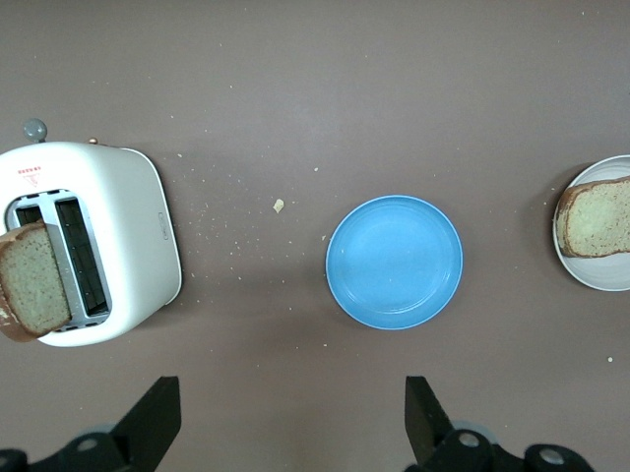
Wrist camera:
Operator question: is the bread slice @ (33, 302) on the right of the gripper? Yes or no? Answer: No.
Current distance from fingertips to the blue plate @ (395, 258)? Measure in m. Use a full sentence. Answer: The blue plate @ (395, 258) sits 0.421 metres from the gripper's fingertips.
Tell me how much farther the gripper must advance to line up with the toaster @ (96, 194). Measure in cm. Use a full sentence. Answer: Along where the gripper points, the separation between its tips and the toaster @ (96, 194) is 23.7 centimetres.
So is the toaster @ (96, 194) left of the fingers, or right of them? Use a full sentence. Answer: From the hand's current position, the toaster @ (96, 194) is to the left.
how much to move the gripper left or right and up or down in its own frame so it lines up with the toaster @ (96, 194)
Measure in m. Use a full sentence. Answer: To line the gripper up with the toaster @ (96, 194) in its own frame, it should move 0.220 metres to the left and 0.089 metres up.
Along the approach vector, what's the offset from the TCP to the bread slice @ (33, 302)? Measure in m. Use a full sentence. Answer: Moving straight along its axis, the tool tip reaches the level of the bread slice @ (33, 302) after 0.201 metres.
